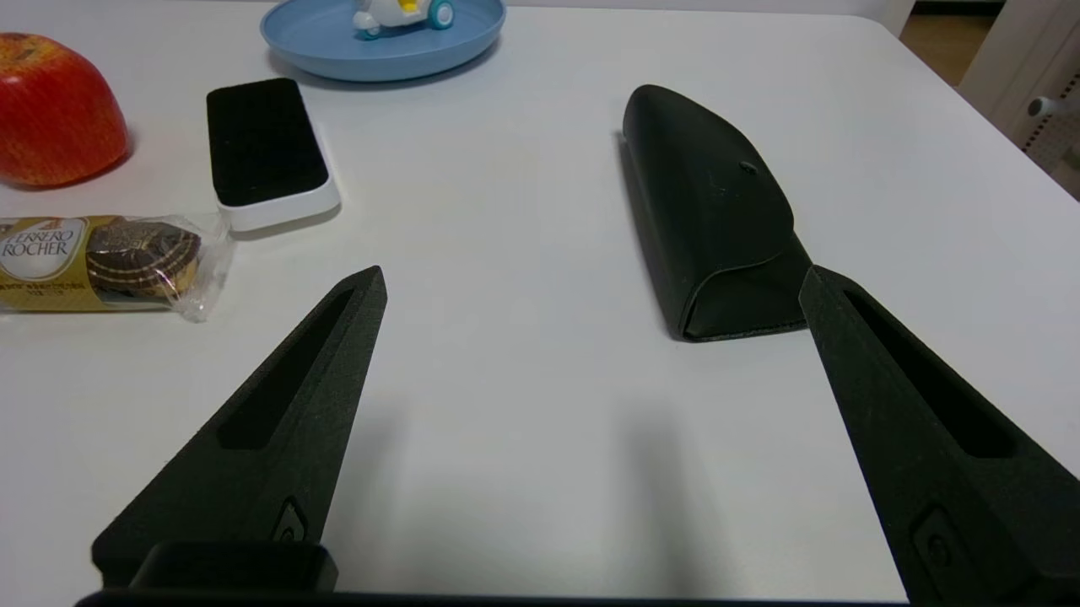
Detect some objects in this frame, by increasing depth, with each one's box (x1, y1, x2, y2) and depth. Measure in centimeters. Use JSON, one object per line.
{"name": "chocolate candy pack", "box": [0, 215, 231, 321], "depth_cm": 23.4}
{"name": "red apple", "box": [0, 33, 127, 186], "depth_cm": 30.1}
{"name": "blue plate", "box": [261, 0, 505, 82], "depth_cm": 47.2}

